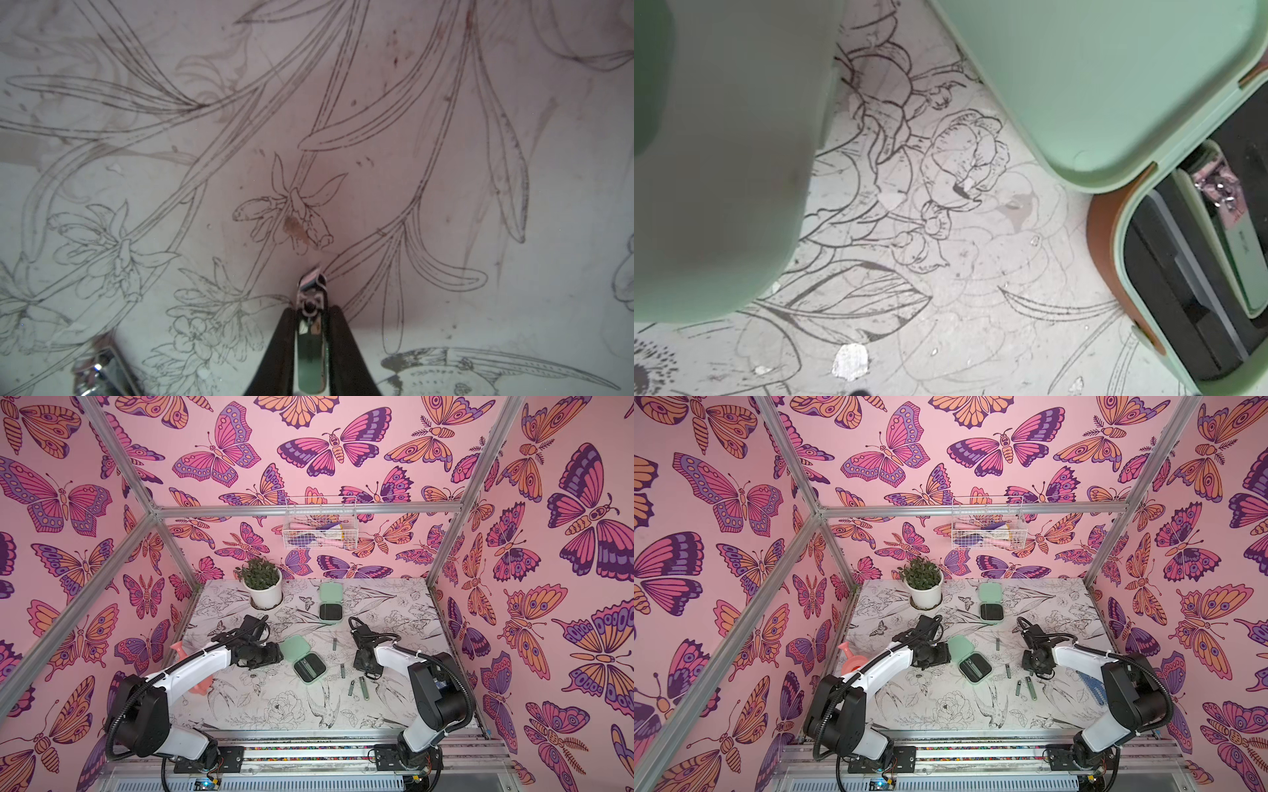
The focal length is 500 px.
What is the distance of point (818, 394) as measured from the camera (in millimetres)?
177

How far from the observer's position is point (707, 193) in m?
0.127

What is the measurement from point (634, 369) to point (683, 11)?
9.9 centimetres

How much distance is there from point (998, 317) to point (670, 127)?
11.6cm

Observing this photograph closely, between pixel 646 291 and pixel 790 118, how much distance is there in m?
0.048

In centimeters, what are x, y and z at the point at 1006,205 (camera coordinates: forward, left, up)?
(17.5, -2.0, -0.2)

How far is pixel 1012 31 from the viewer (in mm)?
158

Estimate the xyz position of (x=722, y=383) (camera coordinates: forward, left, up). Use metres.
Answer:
(0.170, 0.066, -0.051)

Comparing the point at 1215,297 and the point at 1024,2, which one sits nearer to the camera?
the point at 1024,2

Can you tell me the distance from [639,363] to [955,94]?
115 mm

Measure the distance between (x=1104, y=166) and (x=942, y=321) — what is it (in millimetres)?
77

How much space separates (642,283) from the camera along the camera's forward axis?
0.129 metres

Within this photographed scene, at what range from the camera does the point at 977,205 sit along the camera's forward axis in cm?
17.3

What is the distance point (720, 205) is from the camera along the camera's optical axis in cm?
12.8

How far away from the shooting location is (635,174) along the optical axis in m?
0.123

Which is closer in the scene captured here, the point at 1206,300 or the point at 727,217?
the point at 727,217

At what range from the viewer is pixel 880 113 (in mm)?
158

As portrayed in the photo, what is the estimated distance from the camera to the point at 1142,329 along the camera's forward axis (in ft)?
0.611

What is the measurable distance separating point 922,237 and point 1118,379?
103 millimetres

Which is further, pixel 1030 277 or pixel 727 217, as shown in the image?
pixel 1030 277

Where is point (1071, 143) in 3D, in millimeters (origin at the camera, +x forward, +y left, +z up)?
(173, -44, 18)

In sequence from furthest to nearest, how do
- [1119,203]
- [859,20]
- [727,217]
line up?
[1119,203]
[859,20]
[727,217]

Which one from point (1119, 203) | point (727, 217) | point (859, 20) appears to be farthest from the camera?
point (1119, 203)
